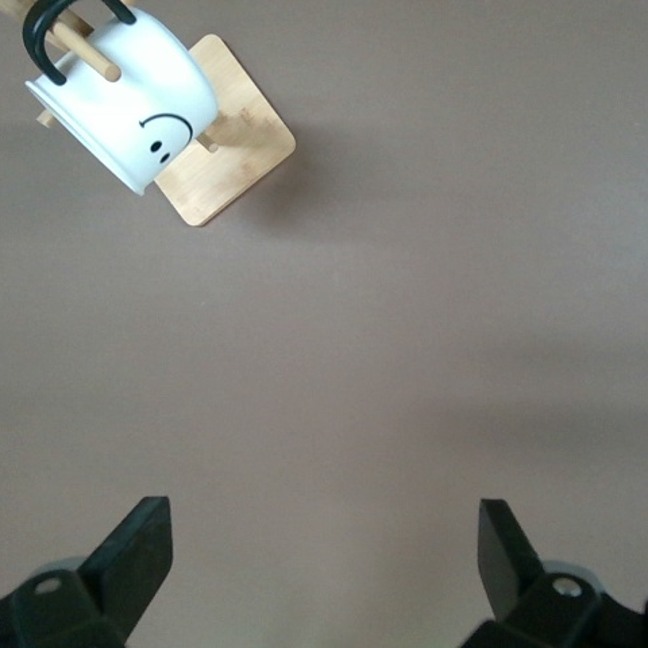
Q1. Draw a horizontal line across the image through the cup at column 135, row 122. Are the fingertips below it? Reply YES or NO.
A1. YES.

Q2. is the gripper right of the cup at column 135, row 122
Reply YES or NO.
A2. YES.

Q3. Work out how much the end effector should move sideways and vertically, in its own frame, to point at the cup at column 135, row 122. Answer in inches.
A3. Left by 5.1 in, then up by 7.0 in.

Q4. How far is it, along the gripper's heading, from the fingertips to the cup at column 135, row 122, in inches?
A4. About 7.1 in.

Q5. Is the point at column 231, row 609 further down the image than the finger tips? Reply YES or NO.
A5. YES.

